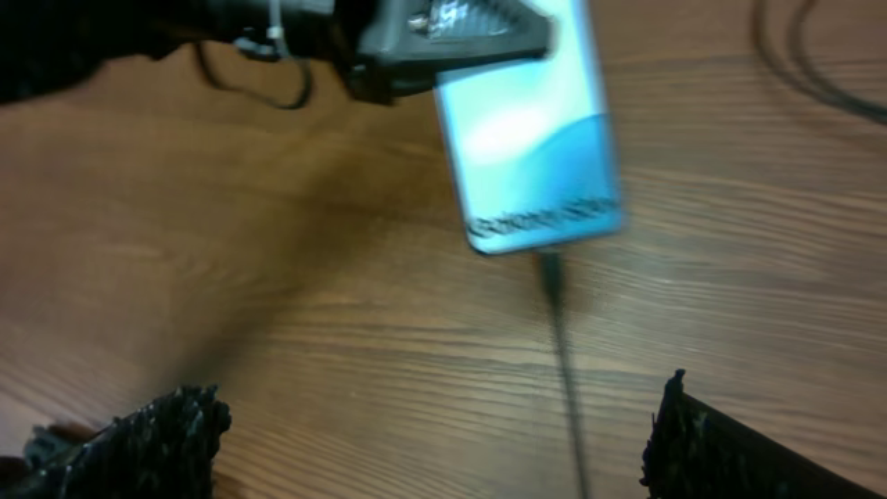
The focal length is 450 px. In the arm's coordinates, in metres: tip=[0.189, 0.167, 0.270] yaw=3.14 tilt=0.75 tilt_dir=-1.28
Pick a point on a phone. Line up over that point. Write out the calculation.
Phone: at (521, 108)
Going straight down, the gripper lands at: (531, 388)
Error right in the picture ≈ 0.015 m (measured parallel to the ground, though from here the point appears left of the landing spot)
Error up in the picture ≈ 0.130 m
Picture right, in the arm's axes = (cos(yaw), sin(yaw)) = (cos(3.14), sin(3.14)) = (-1.000, 0.002)
Picture up, in the arm's axes = (-sin(yaw), cos(yaw)) = (-0.002, -1.000)
Move = error right × picture right + error up × picture up = 0.015 × (-1.000, 0.002) + 0.130 × (-0.002, -1.000) = (-0.015, -0.130) m
Goal = tip + move = (0.189, 0.167) + (-0.015, -0.130) = (0.174, 0.037) m
Distance to move = √((-0.015)² + (-0.130)²) = 0.131 m
Lined up before the move (within 0.02 m)? 0.131 ≥ 0.02, so no
